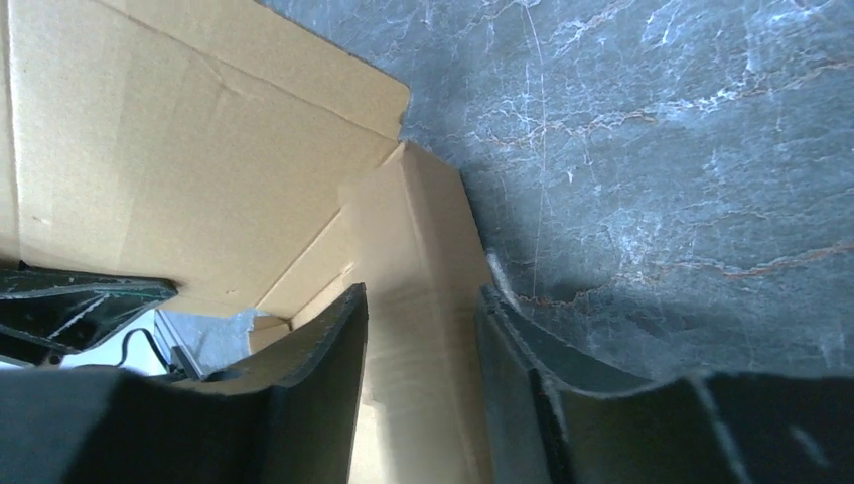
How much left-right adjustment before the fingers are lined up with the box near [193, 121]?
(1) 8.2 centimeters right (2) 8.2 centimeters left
2
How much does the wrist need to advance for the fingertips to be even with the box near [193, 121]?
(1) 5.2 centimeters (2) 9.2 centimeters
1
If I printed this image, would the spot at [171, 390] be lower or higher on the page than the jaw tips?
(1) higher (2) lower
2
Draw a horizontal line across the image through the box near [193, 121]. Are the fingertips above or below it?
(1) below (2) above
1
